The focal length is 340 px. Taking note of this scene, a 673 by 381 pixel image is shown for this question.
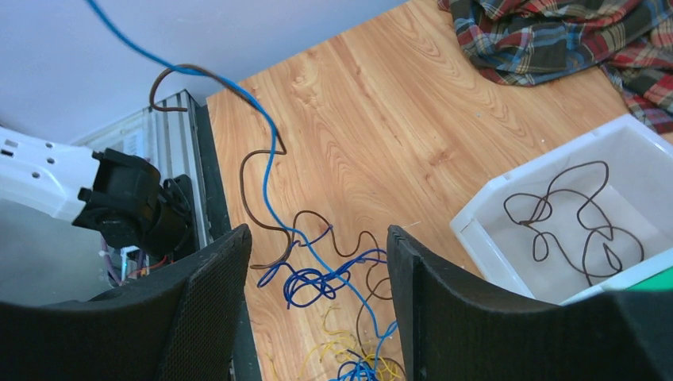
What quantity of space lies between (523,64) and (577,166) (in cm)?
18.0

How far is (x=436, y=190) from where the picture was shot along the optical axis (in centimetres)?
40.4

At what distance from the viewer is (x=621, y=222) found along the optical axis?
0.330 metres

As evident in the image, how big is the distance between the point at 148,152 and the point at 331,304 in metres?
0.422

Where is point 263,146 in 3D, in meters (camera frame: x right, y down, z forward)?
(-0.106, -0.064, 0.517)

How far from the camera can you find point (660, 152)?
11.12 inches

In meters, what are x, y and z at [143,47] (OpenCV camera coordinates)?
(-0.316, -0.235, 0.562)

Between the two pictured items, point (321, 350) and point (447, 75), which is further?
point (447, 75)

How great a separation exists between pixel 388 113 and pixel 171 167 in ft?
1.153

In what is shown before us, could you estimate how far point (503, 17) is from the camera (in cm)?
48.7

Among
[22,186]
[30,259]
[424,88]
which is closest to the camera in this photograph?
[22,186]

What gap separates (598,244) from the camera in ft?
1.069

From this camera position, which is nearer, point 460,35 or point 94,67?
point 460,35

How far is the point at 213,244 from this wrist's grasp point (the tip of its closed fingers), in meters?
0.048

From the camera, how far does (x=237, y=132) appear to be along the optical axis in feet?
1.800

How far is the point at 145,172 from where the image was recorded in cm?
37.4

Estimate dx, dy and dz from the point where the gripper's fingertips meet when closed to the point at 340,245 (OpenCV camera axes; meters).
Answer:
(0.014, 0.048, 0.253)

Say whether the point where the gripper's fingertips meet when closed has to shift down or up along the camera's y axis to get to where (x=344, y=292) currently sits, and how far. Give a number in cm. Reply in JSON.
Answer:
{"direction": "down", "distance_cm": 9.4}

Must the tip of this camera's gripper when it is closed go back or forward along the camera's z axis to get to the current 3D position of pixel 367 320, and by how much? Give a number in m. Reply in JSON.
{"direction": "forward", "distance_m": 0.203}

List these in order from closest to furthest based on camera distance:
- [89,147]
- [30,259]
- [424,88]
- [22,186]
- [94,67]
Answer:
1. [22,186]
2. [424,88]
3. [30,259]
4. [94,67]
5. [89,147]

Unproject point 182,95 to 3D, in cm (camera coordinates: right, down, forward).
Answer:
(-28.4, -17.5, 63.9)

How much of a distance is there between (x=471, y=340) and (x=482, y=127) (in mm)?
419

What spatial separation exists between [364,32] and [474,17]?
18.1 cm

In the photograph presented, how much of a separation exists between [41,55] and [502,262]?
0.697 metres

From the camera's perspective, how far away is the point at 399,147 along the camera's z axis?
1.473ft

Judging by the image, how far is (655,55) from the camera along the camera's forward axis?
0.398 m
